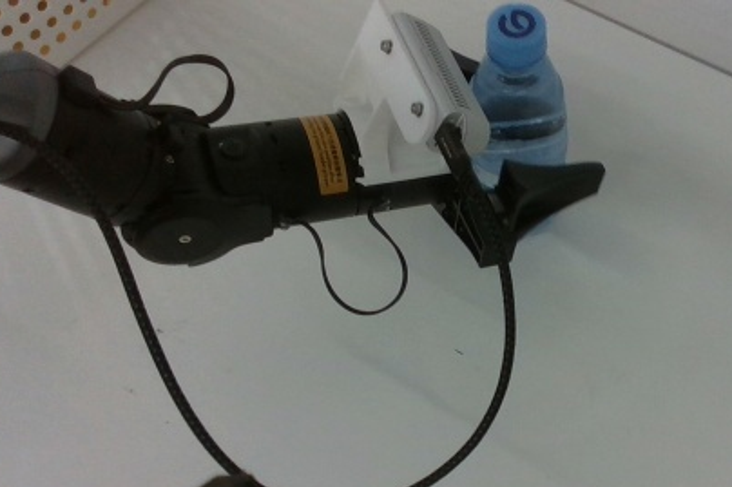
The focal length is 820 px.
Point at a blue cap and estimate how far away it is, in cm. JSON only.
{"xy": [520, 53], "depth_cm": 45.3}
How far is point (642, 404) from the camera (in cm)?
51.3
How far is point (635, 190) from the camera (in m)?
0.589
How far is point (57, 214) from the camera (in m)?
0.578
